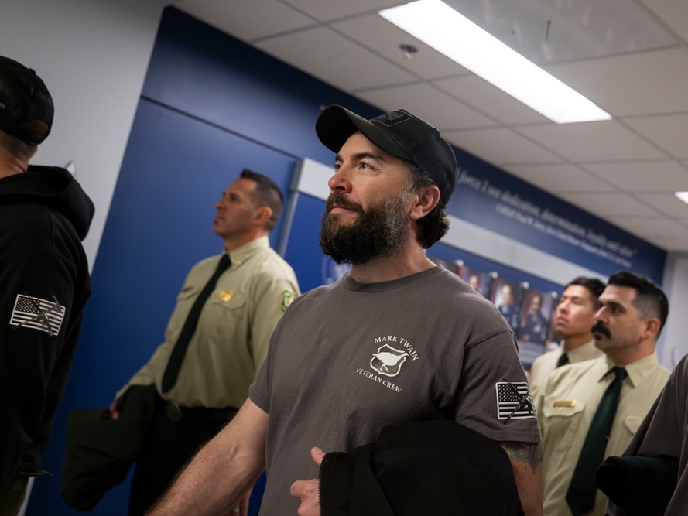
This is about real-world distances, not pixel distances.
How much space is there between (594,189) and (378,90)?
8.03 ft

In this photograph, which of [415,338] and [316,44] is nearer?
[415,338]

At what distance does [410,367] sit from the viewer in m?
1.33

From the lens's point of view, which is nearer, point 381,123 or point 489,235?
point 381,123

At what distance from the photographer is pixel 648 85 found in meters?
3.71

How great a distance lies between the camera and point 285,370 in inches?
58.9

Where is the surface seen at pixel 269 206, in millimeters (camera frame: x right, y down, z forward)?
(-362, -249, 3413)

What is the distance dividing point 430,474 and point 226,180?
333 centimetres

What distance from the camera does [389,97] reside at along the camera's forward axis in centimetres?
475

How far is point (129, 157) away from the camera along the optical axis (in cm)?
381

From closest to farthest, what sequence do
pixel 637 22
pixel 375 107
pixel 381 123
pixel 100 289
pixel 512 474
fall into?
pixel 512 474, pixel 381 123, pixel 637 22, pixel 100 289, pixel 375 107

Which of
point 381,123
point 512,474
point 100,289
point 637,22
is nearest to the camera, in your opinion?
point 512,474

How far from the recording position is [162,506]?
1465 mm

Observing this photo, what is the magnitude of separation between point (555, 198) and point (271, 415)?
562cm

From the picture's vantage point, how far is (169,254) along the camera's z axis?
4.05 m

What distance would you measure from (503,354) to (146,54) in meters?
3.09

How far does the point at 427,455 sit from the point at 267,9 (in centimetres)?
308

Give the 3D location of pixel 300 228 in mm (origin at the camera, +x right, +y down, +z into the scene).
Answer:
(-287, -195, 4636)

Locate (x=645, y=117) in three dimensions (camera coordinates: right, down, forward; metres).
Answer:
(1.80, -0.84, 4.18)

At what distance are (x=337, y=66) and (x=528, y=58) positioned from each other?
122 centimetres

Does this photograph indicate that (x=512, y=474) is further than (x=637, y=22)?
No

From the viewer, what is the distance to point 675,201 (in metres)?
5.96

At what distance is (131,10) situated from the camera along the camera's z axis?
3688 millimetres
